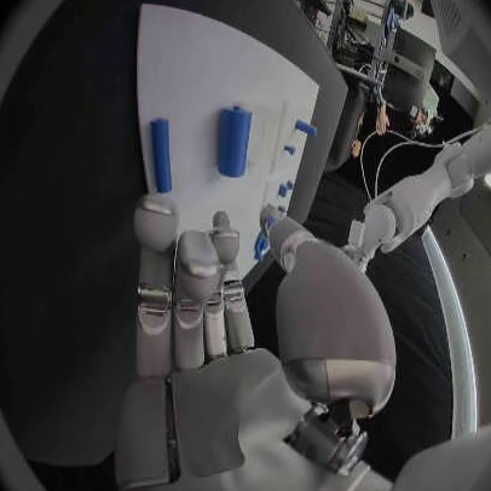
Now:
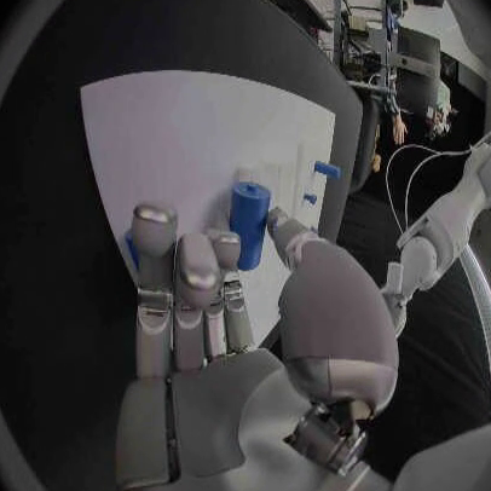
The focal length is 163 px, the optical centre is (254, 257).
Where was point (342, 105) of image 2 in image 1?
[327, 81]
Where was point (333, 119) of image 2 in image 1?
[317, 89]
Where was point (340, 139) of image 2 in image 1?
[322, 110]
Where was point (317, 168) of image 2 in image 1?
[298, 126]
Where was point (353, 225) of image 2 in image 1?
[328, 202]
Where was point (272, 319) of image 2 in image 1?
[248, 261]
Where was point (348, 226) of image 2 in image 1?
[323, 203]
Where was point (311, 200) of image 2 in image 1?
[290, 151]
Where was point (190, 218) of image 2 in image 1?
[196, 129]
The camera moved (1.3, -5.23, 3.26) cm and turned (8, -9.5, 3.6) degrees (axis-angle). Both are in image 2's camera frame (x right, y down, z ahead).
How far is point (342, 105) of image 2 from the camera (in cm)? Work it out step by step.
Match in image 1: (327, 81)
Lens distortion: too large to triangulate
Depth by eye ~ 28.9 cm
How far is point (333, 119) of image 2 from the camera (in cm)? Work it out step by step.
Match in image 1: (317, 89)
Lens distortion: too large to triangulate
Depth by eye ~ 26.9 cm
